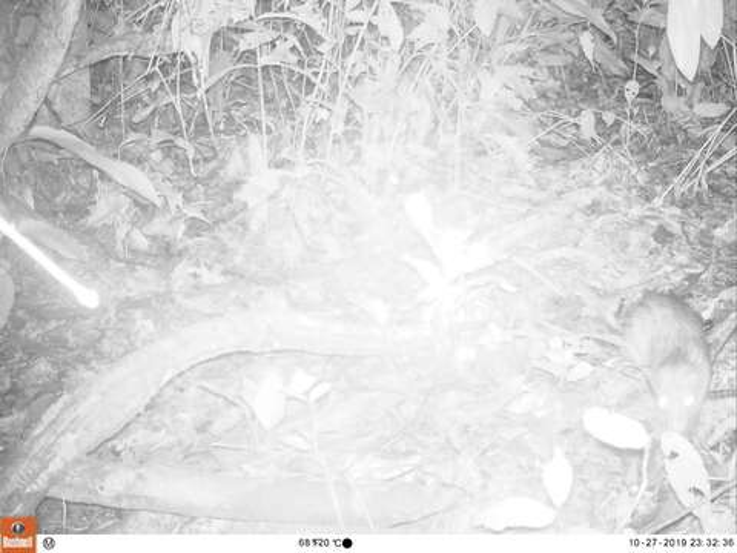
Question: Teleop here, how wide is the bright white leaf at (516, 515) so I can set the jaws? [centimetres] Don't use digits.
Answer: four centimetres

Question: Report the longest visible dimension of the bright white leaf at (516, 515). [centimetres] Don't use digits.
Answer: twelve centimetres

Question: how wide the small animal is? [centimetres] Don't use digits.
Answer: twelve centimetres

